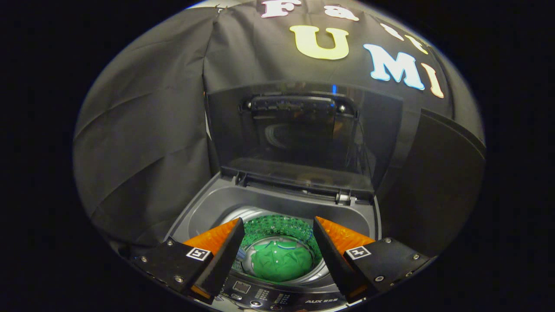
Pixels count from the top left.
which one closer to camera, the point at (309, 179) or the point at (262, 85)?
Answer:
the point at (262, 85)
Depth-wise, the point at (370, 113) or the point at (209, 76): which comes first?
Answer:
the point at (370, 113)
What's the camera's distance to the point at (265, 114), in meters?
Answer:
approx. 0.229 m
